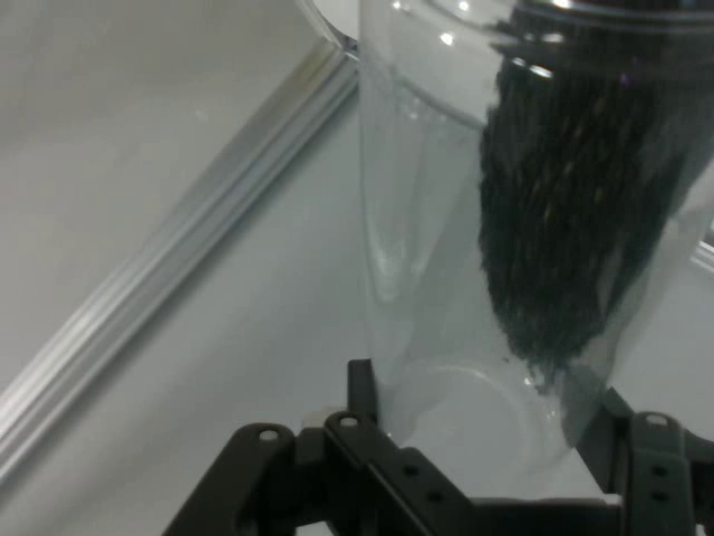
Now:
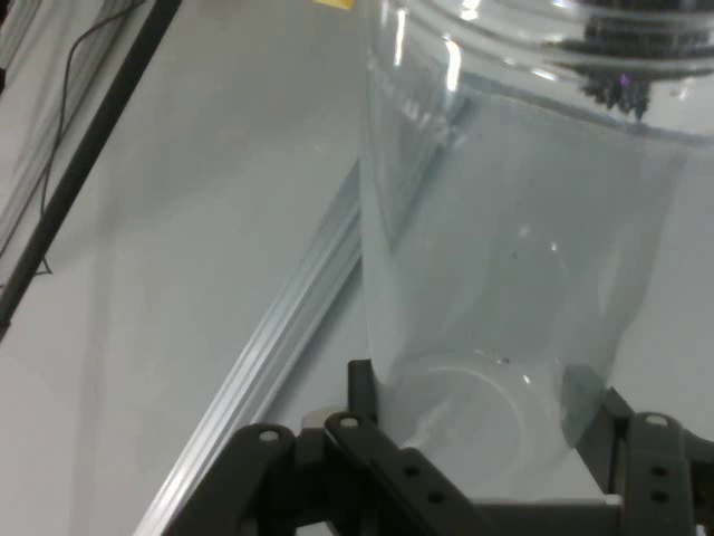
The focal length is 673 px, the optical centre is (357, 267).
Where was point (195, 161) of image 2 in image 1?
[56, 101]
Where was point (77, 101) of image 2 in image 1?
out of view
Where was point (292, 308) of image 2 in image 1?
[138, 276]
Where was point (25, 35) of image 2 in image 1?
out of view
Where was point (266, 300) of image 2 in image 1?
[109, 264]
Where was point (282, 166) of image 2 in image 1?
[154, 126]
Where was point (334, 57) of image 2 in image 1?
[229, 25]
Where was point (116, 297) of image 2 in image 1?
out of view
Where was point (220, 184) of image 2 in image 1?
[80, 131]
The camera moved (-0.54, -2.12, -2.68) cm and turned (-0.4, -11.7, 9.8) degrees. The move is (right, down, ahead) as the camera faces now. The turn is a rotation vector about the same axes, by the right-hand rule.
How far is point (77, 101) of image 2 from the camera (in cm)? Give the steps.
In image 1: out of view, so can't triangulate
Depth ≈ 137.0 cm
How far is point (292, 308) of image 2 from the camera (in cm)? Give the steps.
In image 1: (138, 276)
Lens distortion: small
Without the rotation = (138, 276) rotated by (0.4, 11.7, -9.8) degrees = (286, 295)
Shift in y = 295 - 308 = -13 px
Pixels from centre = 295 - 267 = 28 px
Depth = (focal length * move down - pixels from centre * move ahead) / shift = (673 * (-2.12) - 28 * (-2.68)) / (-13) = (-1426.76 - (-75.04)) / (-13) = -1351.72 / (-13) = 104.0 cm
